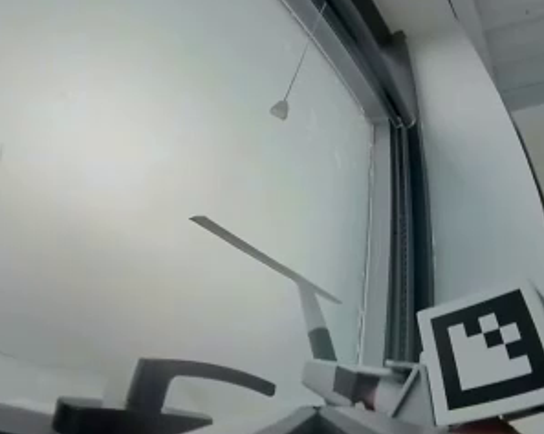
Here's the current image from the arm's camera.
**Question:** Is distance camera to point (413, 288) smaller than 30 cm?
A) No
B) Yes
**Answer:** A)

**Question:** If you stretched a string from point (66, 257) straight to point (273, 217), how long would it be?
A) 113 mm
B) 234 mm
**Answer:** B)

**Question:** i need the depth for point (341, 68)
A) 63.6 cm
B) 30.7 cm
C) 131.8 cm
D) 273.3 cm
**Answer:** A)

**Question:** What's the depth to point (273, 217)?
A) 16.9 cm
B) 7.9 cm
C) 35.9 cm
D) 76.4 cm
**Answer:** C)

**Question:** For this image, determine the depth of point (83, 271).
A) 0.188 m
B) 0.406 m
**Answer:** A)

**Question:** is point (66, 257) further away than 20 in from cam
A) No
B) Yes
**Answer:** A)

